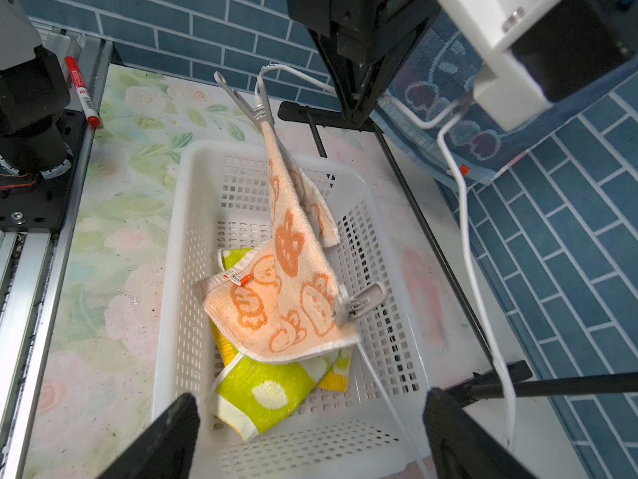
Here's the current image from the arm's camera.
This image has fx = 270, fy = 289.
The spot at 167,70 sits 0.57 m from the camera.
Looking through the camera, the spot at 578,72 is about 0.11 m away.
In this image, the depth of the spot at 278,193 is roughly 0.24 m.
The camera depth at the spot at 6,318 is 0.25 m.
